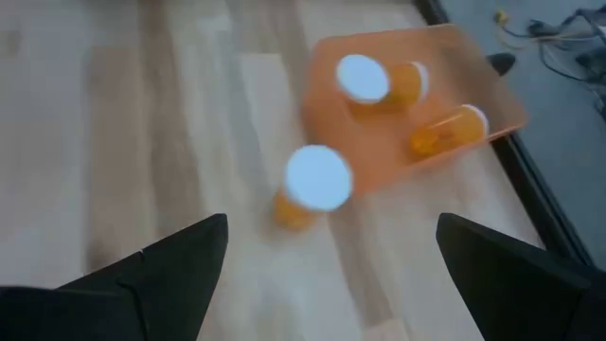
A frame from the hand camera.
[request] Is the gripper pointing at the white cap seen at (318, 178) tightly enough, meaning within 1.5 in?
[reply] yes
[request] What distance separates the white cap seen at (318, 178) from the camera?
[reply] 7.7 in
